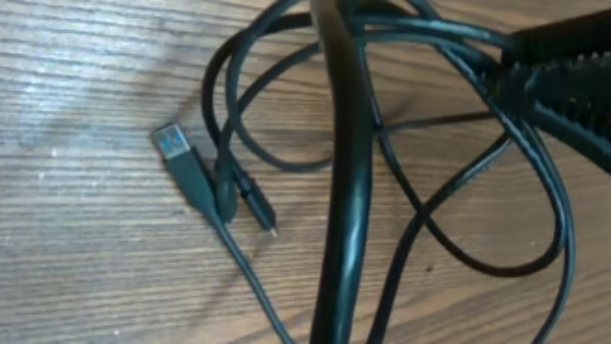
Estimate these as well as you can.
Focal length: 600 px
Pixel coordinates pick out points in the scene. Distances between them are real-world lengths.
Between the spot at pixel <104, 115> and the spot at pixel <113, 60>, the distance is two centimetres.
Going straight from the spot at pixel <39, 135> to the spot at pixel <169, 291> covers eight centimetres.
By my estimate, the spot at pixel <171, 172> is twenty-seven centimetres from the camera.
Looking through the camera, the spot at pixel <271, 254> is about twenty-nine centimetres away.
